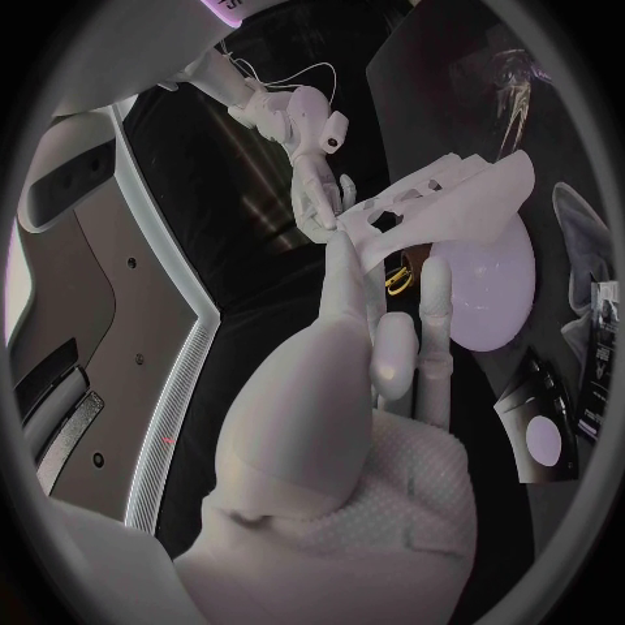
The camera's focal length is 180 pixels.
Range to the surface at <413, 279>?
412 millimetres

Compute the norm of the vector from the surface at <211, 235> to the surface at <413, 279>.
1385 millimetres

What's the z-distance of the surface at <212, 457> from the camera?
809 millimetres

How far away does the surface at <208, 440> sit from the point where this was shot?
882 millimetres

